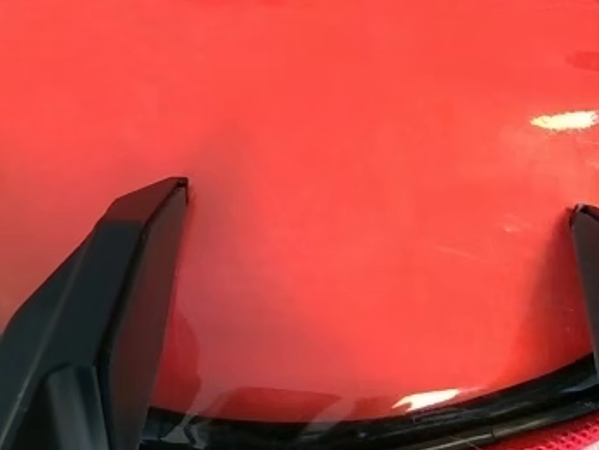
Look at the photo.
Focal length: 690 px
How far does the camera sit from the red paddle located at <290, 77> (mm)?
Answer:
140 millimetres
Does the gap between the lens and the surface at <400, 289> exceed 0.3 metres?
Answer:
No
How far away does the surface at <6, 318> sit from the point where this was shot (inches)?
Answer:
5.1 inches
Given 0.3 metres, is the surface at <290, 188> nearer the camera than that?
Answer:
Yes
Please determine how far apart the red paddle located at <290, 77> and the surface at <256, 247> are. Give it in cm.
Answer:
3.6 centimetres
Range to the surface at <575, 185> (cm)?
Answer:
13.6 centimetres
